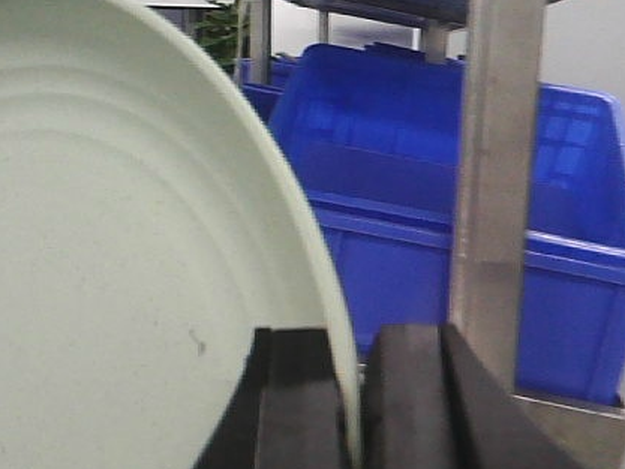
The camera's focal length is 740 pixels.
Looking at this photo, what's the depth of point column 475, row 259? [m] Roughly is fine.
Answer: 0.69m
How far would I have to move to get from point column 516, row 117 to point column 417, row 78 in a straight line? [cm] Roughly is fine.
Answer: 38cm
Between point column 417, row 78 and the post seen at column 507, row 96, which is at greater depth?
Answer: point column 417, row 78
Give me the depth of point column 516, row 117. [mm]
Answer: 646mm
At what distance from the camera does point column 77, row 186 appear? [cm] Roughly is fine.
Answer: 17cm
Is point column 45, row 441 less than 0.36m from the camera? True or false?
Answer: true
